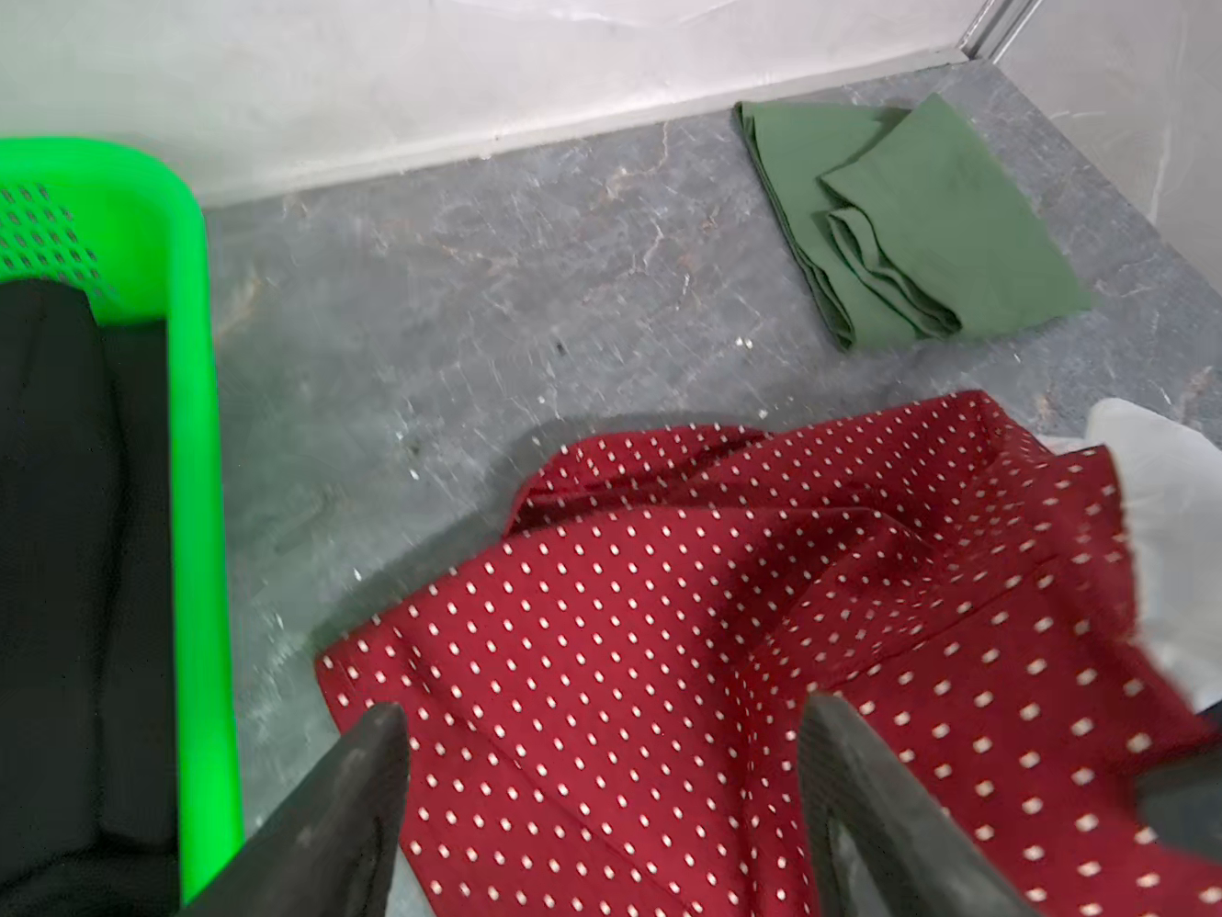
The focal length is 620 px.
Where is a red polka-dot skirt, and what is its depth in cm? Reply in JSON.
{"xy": [890, 560], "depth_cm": 30.0}
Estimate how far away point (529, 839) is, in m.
0.271
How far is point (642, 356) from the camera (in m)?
0.417
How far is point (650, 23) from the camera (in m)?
0.497
